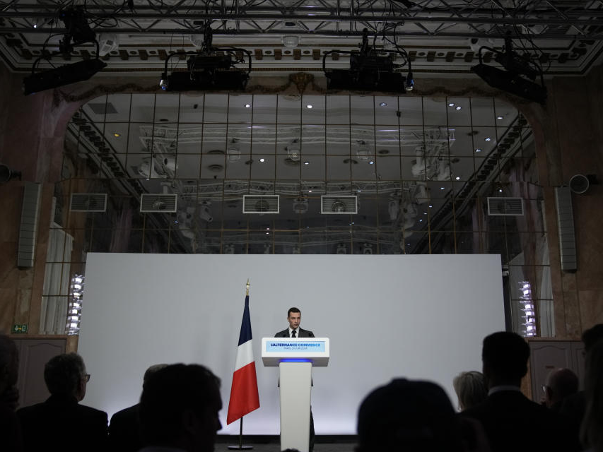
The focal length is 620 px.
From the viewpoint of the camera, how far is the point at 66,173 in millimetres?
10291

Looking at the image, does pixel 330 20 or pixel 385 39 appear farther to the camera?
pixel 385 39

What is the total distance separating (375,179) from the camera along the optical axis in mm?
10294

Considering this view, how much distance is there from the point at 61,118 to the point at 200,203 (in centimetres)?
282

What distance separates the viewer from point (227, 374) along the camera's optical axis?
906cm

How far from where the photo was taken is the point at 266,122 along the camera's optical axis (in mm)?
10468

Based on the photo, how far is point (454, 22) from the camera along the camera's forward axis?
299 inches

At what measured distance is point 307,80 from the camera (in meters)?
10.4

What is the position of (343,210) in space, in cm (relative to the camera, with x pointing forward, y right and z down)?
(1004, 68, -25)

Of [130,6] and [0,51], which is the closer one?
[130,6]

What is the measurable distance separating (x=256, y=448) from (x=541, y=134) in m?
6.77

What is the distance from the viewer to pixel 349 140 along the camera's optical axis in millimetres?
10459

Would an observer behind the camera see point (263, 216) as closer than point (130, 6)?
No

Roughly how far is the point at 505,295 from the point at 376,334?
399 centimetres

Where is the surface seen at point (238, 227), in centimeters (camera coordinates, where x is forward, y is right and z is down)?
(1003, -103, 3)

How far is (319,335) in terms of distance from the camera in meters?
9.17

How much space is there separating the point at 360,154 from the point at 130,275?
4250 mm

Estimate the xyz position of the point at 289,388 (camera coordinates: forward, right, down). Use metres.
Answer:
(6.10, -0.12, 1.61)

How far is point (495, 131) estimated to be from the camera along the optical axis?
10647 mm

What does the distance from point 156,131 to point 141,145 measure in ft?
1.13

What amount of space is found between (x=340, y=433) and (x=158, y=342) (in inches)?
118
